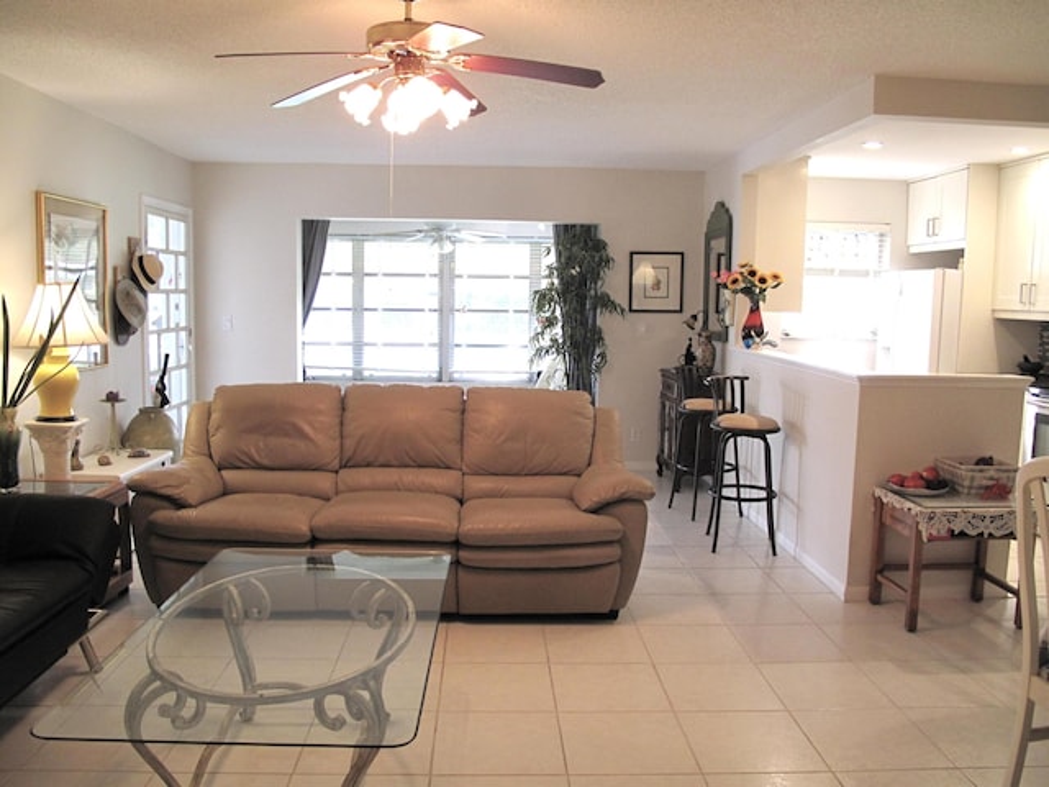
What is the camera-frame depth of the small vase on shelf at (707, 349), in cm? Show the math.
Edges: (705, 330), (707, 372)
True span across the line of sight ≈ 30.8 cm
Span in the image = √((707 − 705)² + (372 − 330)²) = 42 px
Focal length ≈ 860 px
Distance = focal length × true span ÷ span in the image = 860 × 30.8 ÷ 42 = 630.7 cm
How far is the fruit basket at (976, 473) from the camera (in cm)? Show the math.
Edges: (937, 470), (1017, 468)
True span across the line of sight ≈ 35.5 cm
Span in the image = √((1017 − 937)² + (470 − 468)²) = 80 px
Distance = focal length × true span ÷ span in the image = 860 × 35.5 ÷ 80 = 381.6 cm
